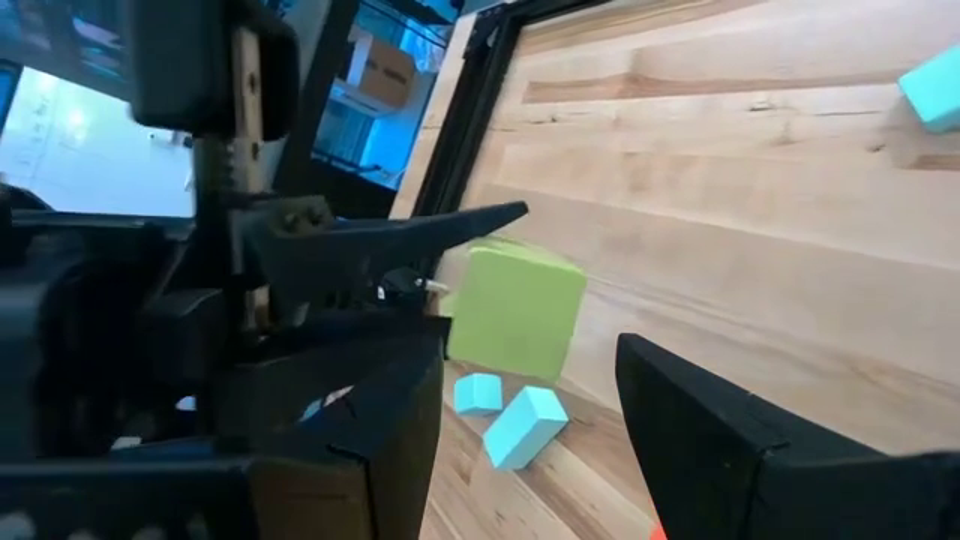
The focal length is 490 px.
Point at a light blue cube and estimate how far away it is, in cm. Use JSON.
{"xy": [531, 420], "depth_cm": 35.4}
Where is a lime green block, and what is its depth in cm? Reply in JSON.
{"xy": [521, 290], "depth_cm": 12.8}
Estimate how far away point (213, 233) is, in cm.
14.6
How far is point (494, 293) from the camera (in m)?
0.13
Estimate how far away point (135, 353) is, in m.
0.13
